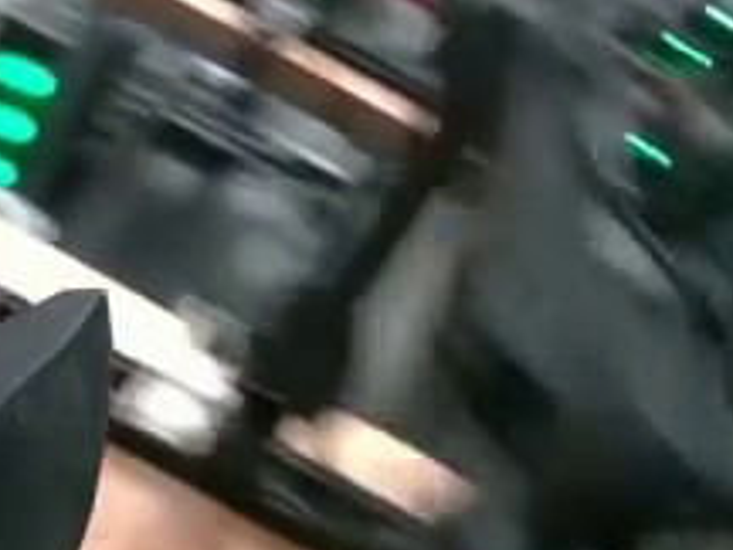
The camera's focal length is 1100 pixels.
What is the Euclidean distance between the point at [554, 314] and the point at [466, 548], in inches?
About 3.3 in
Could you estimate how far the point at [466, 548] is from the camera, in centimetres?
About 35.1 cm
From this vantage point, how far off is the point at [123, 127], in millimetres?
About 2552 mm
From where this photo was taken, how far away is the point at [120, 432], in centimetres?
About 79.2 cm
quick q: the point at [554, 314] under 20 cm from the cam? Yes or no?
No
